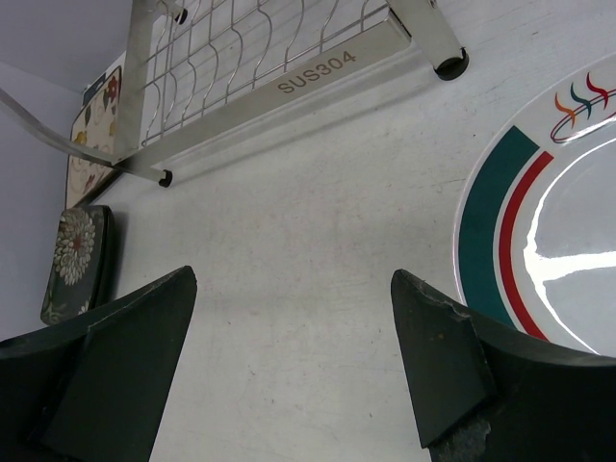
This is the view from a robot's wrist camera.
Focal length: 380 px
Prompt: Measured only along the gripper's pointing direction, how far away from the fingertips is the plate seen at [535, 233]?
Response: 5.4 centimeters in the pointing direction.

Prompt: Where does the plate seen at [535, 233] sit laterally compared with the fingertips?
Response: Should be 13.4 centimeters right.

